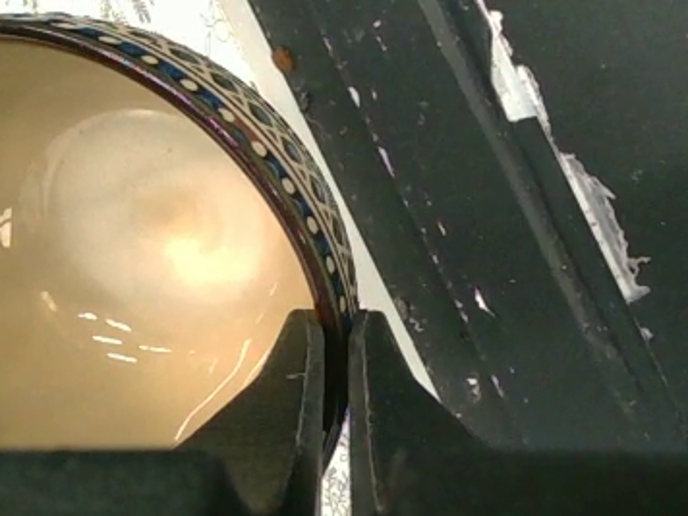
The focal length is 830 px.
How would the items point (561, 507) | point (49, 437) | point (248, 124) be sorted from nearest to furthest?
point (561, 507)
point (248, 124)
point (49, 437)

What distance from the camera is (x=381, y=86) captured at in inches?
11.11

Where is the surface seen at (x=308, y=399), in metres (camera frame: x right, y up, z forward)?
(-0.004, -0.017, 0.101)

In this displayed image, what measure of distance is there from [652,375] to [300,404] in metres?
0.20

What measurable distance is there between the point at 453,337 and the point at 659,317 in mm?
76

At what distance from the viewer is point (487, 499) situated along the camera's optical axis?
0.112 ft

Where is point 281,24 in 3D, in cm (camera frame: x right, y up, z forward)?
(-2.3, 8.5, 29.8)

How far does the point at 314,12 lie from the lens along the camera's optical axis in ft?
0.94

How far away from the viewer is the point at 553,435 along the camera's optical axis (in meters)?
0.29

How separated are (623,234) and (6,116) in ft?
0.58

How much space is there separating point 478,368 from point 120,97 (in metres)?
0.18

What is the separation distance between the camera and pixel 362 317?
13.8 cm

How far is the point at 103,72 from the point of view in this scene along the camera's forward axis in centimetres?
16.4

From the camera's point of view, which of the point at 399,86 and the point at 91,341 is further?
the point at 399,86

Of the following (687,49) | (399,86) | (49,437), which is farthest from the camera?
(399,86)

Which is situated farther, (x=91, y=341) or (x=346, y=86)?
(x=346, y=86)

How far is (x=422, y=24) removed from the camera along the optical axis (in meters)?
0.27

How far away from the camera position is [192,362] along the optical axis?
19.6 centimetres

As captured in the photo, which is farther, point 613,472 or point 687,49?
point 687,49

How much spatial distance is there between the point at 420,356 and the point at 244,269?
14.1 cm

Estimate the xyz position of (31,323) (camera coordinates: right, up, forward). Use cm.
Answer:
(-7.2, -1.5, 19.4)

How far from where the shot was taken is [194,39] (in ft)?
1.05
